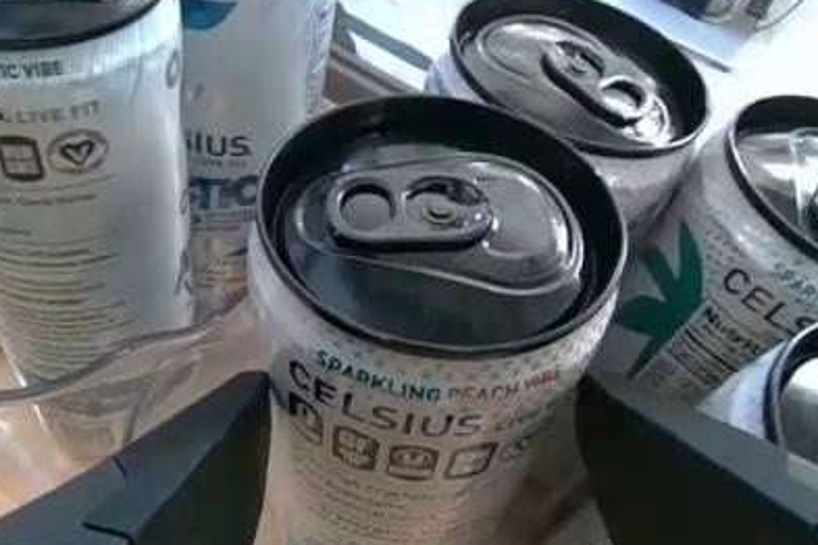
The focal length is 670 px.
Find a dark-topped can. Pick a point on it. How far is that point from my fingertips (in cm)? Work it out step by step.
Where the fingertips would meet: at (437, 395), depth ~ 10.9 cm
Dark-topped can: at (438, 331), depth ~ 9.1 cm
Forward = object depth - fingertip depth = 9.1 - 10.9 = -1.8 cm
Right of the fingertips ~ -0.2 cm
Down from the fingertips ~ -1.2 cm
Total distance = sqrt(forward**2 + right**2 + down**2) = sqrt((-1.8)**2 + (-0.2)**2 + (-1.2)**2) = 2.2 cm
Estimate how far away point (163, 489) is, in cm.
6.6
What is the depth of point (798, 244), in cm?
12.2
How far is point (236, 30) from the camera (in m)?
0.16
